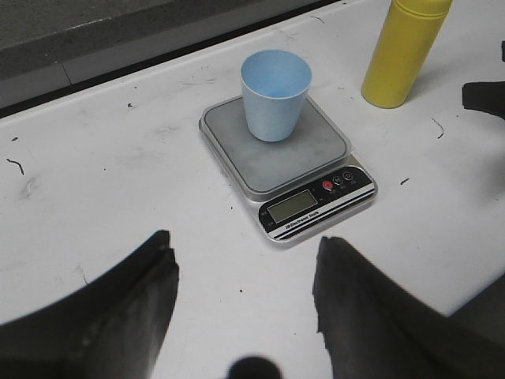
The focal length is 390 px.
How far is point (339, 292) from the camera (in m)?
0.10
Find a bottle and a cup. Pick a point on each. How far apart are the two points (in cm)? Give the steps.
Bottle: at (413, 23), depth ≈ 43.5 cm
Cup: at (276, 76), depth ≈ 43.6 cm
Gap in the image plane ≈ 16.3 cm
Depth gap = 43.6 - 43.5 = 0.1 cm
Distance = √(gap in the image plane² + depth gap²) = √(16.3² + 0.1²) = 16.3 cm
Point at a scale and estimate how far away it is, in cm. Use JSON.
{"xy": [302, 183], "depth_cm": 43.9}
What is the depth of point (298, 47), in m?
0.62
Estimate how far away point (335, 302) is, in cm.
10.5
